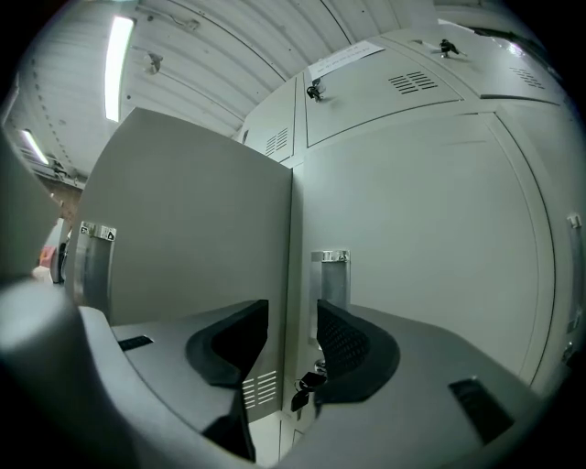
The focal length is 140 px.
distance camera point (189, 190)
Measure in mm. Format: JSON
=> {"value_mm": 125}
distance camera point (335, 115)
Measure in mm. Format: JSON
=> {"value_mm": 192}
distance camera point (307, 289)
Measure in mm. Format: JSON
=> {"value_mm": 158}
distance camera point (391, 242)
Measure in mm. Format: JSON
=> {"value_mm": 112}
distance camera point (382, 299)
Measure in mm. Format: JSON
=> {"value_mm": 105}
